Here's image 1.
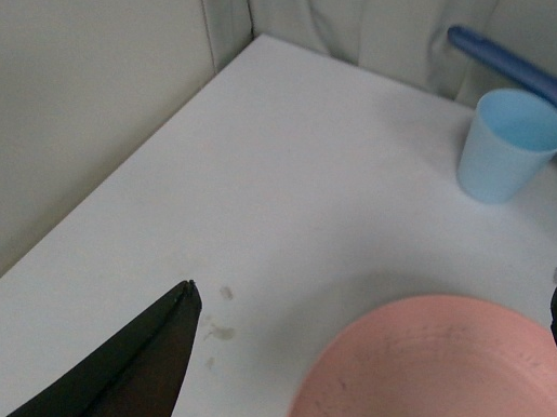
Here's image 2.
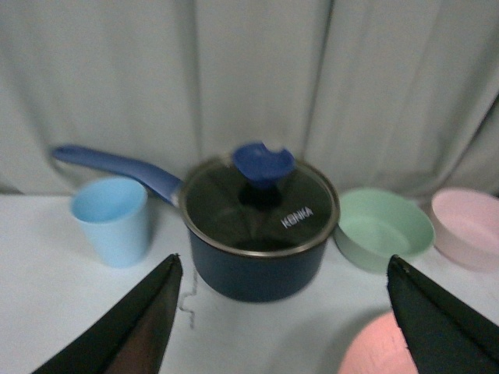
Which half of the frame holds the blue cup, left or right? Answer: left
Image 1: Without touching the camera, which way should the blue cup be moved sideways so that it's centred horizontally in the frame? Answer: left
